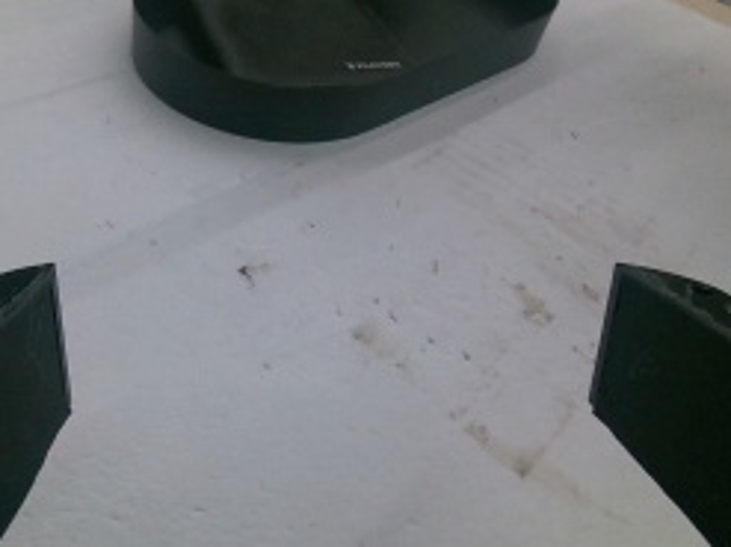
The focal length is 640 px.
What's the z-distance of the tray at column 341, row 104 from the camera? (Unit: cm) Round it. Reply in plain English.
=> Roughly 31 centimetres from the viewpoint.
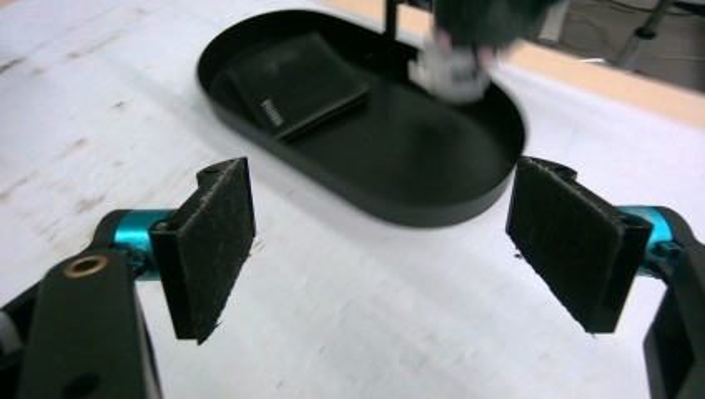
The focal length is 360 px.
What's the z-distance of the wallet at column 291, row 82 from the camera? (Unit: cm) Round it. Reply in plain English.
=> Roughly 32 centimetres from the viewpoint.
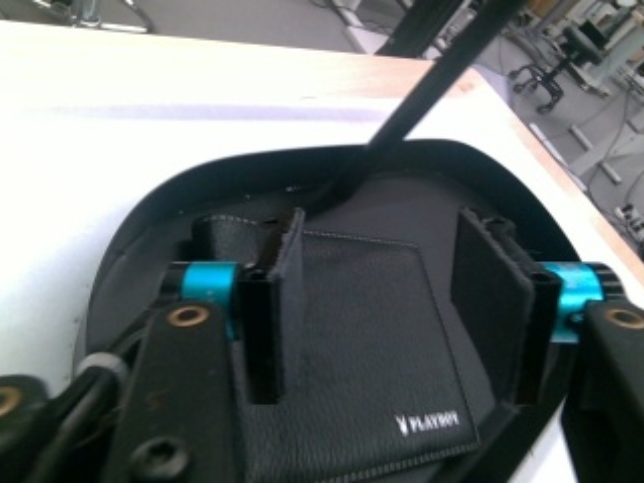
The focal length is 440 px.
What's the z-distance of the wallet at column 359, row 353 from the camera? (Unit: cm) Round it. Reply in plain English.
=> Roughly 17 centimetres from the viewpoint.
